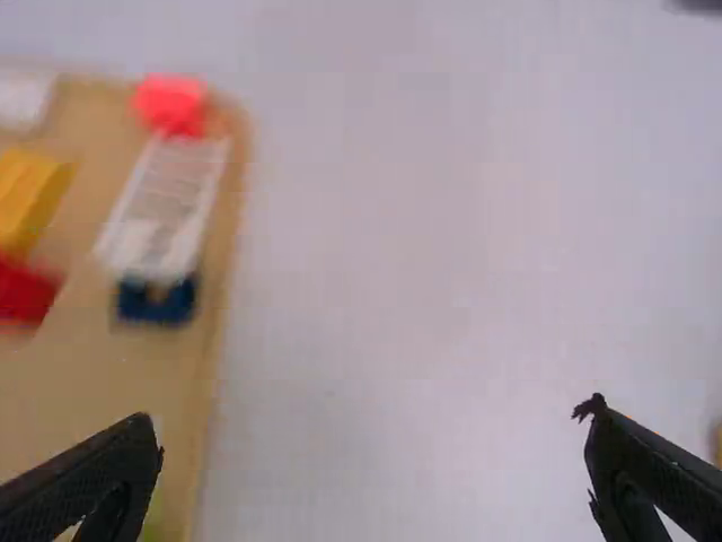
The approach-axis offset between the TCP and the yellow block is 15.7 cm.
The along-axis distance from the fingertips to the wooden tray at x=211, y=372 works out to 12.4 cm.
In the left-right direction, the yellow block is displaced from the claw by 18.2 cm left.
The left/right displacement of the wooden tray relative to the tool tip is 8.8 cm left.
